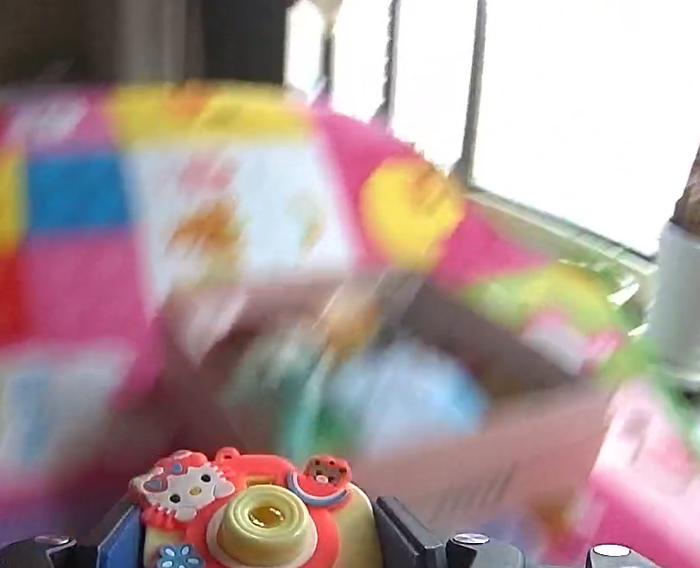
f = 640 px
Report the depth value at the spot at x=582, y=484.
A: 161 millimetres
B: 345 millimetres
C: 236 millimetres
B
Report the depth value at the spot at x=582, y=34.
A: 2381 millimetres
B: 8091 millimetres
C: 4389 millimetres
A
Report the depth value at the spot at x=655, y=415.
A: 241 millimetres
B: 433 millimetres
B
Report the depth value at the spot at x=373, y=93.
A: 10432 millimetres
B: 6098 millimetres
C: 3564 millimetres
D: 2084 millimetres
C
Report the depth value at the spot at x=678, y=484.
A: 99 millimetres
B: 670 millimetres
C: 187 millimetres
D: 354 millimetres
D
